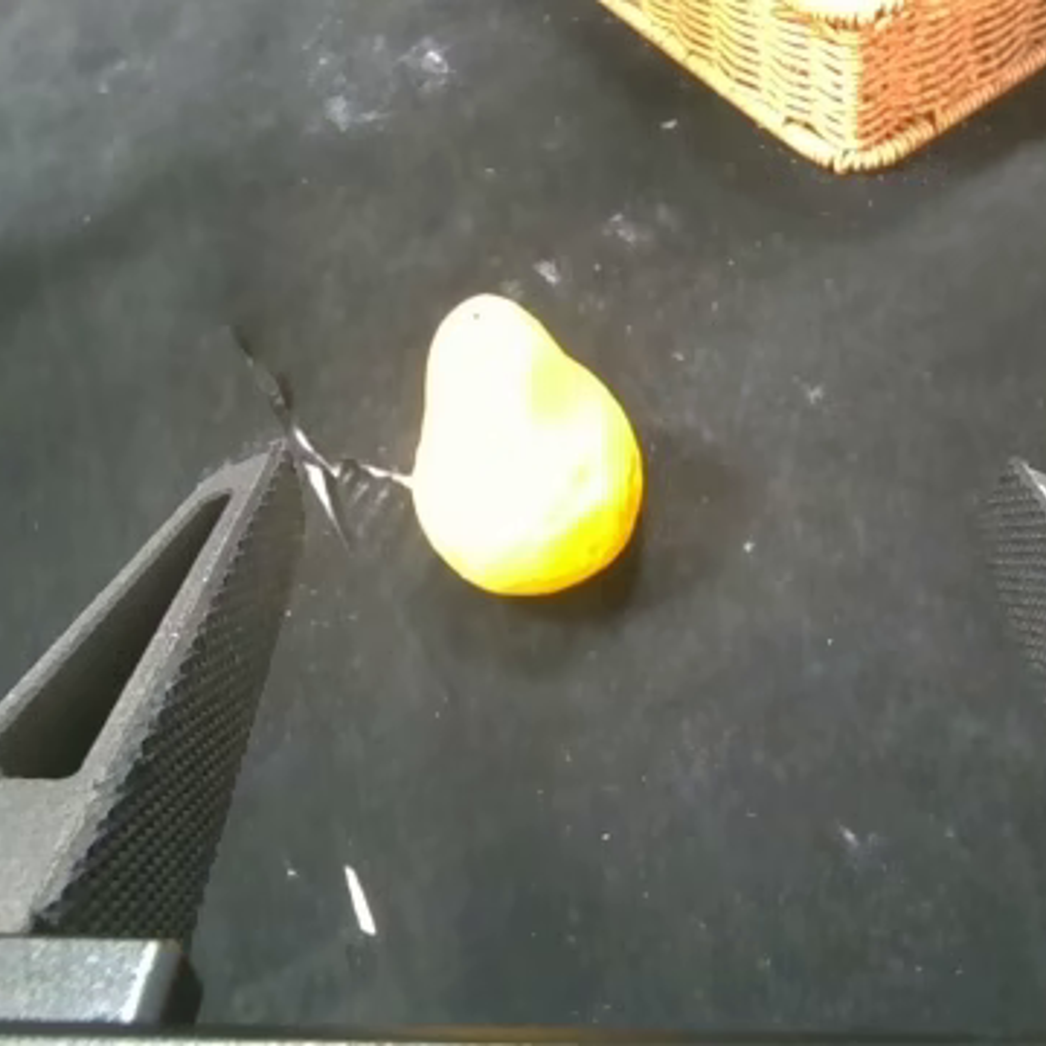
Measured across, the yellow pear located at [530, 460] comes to 3 inches.
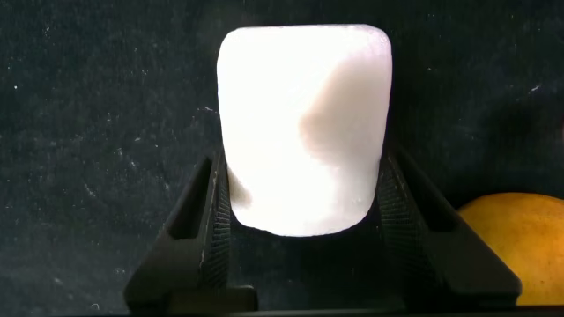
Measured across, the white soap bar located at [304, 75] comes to 2 inches.
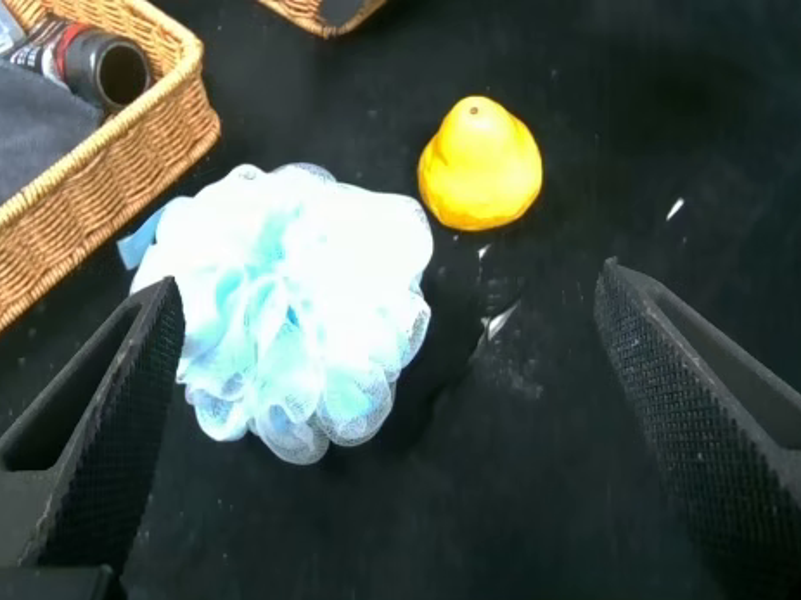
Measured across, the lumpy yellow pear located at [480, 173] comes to 3 inches.
